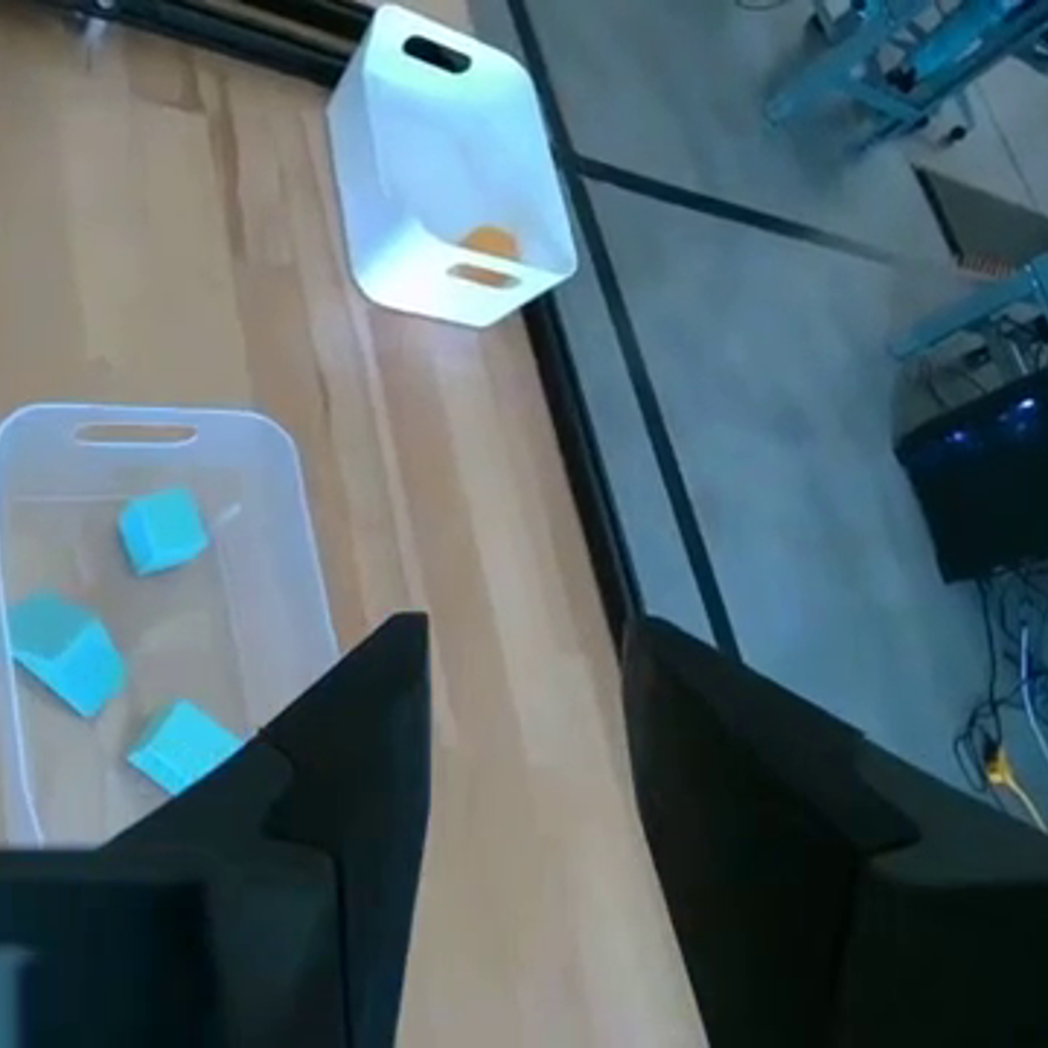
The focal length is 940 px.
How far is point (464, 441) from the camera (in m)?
0.642
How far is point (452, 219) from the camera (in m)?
0.709
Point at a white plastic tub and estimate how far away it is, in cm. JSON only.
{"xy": [446, 173], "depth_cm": 72.4}
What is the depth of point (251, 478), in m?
0.484
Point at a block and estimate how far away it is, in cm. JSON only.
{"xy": [65, 650], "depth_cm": 41.4}
